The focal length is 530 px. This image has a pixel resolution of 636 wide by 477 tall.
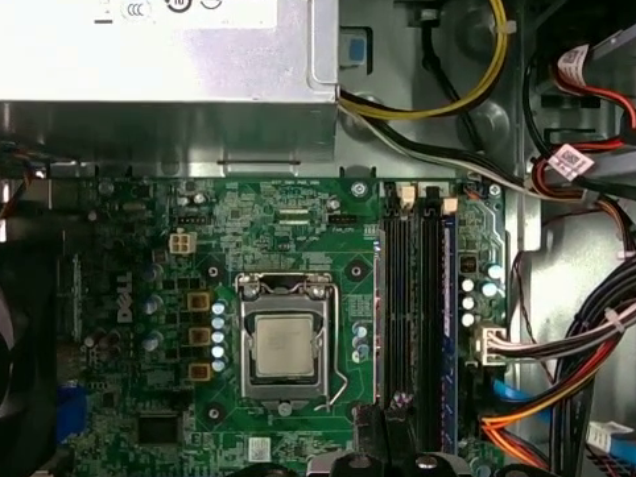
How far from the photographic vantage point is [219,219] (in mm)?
279

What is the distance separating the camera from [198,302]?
0.28 meters

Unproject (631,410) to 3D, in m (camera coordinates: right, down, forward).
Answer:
(0.184, 0.101, 0.297)

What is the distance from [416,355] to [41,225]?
7.61 inches

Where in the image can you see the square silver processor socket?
[284, 348]

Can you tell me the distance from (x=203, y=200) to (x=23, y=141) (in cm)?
8.6

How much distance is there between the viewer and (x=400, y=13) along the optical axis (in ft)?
0.93

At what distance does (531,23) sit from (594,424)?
8.34 inches

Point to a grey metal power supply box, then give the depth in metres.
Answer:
(127,32), 0.135 metres

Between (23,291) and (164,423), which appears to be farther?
(164,423)

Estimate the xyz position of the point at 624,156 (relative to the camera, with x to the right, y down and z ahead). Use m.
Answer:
(0.111, -0.030, 0.181)

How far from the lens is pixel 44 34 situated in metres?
0.14

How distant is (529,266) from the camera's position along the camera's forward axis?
0.29m

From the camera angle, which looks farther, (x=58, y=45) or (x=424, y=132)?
(x=424, y=132)

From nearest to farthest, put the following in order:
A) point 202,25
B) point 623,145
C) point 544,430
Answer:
point 202,25 → point 623,145 → point 544,430

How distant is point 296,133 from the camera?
0.616 ft

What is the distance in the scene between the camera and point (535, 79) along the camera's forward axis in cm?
27.7

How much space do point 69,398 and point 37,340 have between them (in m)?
0.06

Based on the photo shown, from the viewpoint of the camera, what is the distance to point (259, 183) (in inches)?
10.96
